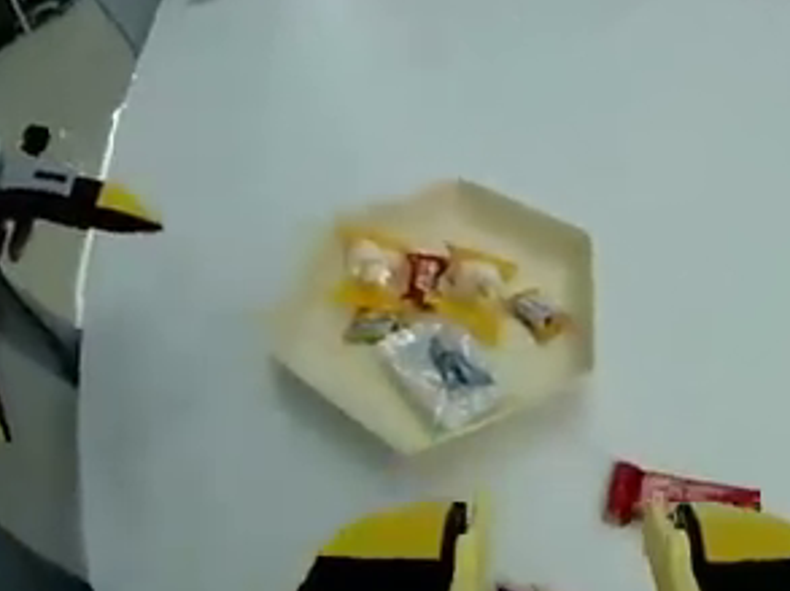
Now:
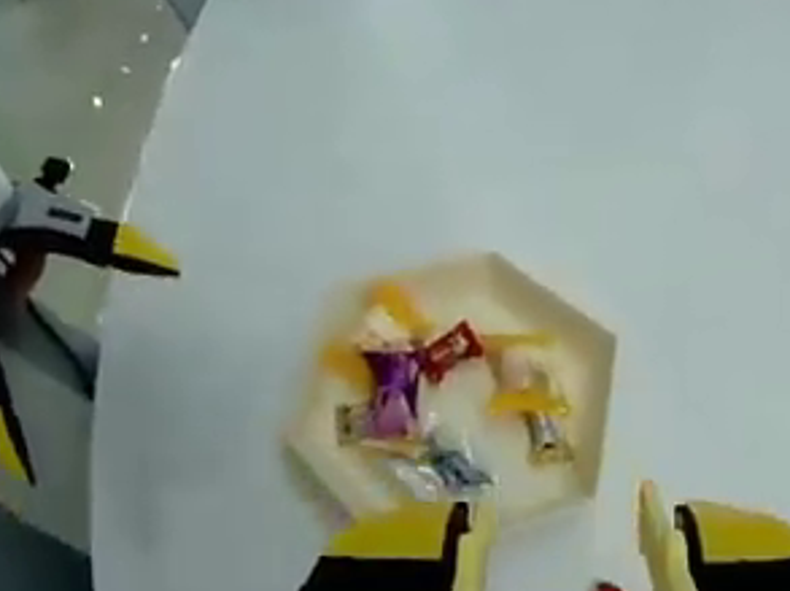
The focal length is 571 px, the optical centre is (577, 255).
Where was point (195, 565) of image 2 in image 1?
[192, 514]
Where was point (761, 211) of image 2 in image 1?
[708, 133]
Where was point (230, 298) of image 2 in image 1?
[209, 260]
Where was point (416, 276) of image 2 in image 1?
[390, 203]
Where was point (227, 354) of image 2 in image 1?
[210, 309]
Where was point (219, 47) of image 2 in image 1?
[171, 60]
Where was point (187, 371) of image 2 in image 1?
[171, 330]
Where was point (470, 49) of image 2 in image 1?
[413, 32]
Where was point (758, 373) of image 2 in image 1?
[730, 261]
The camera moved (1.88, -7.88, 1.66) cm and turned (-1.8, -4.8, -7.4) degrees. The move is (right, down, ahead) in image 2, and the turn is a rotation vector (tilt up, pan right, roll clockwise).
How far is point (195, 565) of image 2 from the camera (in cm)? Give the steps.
Same point in image 1: (192, 514)
Lens distortion: too large to triangulate
Estimated depth ≈ 25.7 cm
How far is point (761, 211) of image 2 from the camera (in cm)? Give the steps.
Same point in image 1: (708, 133)
Lens distortion: too large to triangulate
Estimated depth ≈ 52.7 cm
